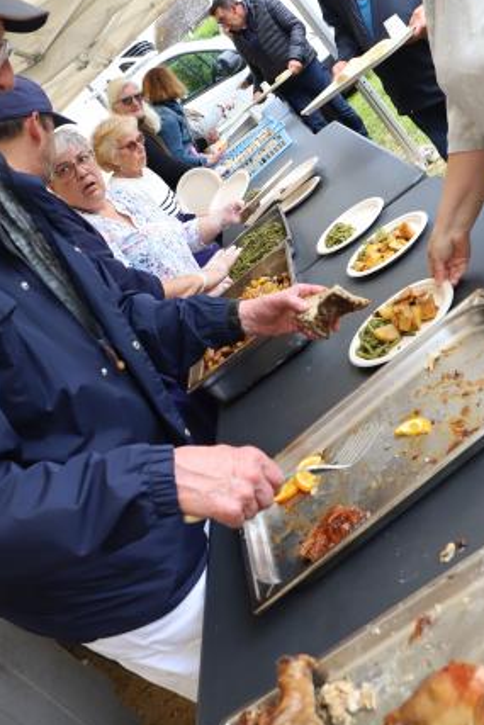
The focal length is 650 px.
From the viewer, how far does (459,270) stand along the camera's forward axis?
199 centimetres

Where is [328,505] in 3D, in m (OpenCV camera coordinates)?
(0.22, 0.35, 1.65)

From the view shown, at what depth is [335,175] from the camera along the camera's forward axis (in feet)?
13.0

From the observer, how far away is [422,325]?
1.98 meters

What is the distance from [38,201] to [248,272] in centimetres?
149

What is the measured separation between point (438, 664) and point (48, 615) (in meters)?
1.17

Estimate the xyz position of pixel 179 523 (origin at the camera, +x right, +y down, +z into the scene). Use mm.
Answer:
(-180, 463, 1933)

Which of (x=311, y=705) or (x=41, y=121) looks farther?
(x=41, y=121)

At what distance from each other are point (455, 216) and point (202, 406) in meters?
1.26

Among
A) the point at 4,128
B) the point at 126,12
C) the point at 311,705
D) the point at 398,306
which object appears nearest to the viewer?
the point at 311,705

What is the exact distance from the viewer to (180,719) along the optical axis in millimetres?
3968

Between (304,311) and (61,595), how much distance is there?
44.7 inches

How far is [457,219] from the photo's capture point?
1939mm

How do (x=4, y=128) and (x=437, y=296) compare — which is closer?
(x=437, y=296)

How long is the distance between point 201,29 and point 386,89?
21.8 meters

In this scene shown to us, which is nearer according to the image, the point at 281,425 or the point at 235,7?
the point at 281,425

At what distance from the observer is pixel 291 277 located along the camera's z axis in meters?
2.93

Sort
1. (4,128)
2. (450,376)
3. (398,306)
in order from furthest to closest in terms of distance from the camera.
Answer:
(4,128) > (398,306) > (450,376)

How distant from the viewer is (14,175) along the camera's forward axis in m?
2.18

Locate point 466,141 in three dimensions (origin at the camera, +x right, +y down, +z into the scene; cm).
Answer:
(67, -66, 190)

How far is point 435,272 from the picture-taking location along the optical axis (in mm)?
2014

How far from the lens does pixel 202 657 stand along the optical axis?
154 cm

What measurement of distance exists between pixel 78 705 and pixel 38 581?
73.0 inches
